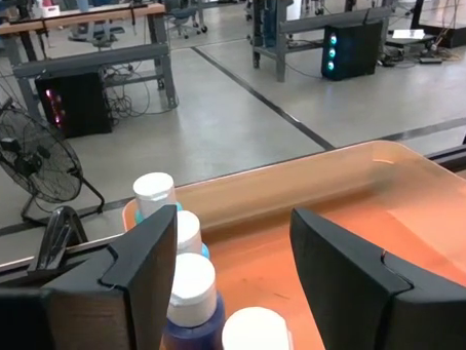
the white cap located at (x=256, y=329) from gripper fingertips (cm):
4.9
